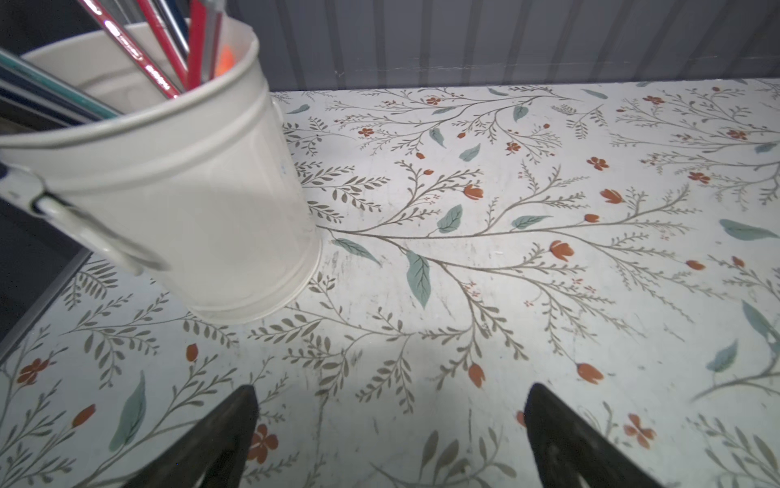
end effector lateral offset to the pen cup - Left: 2.9 inches
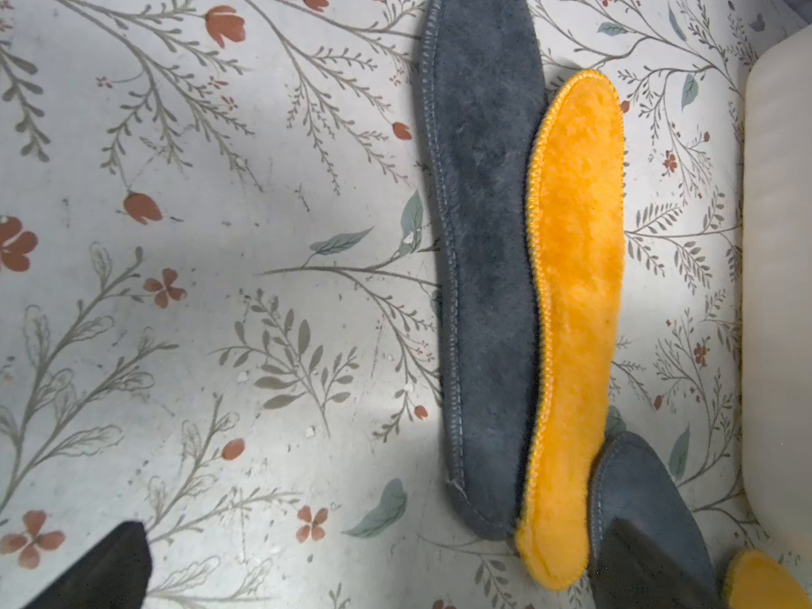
end effector lateral offset to the orange-yellow insole at pixel <573, 181> - Right: 4.1 inches
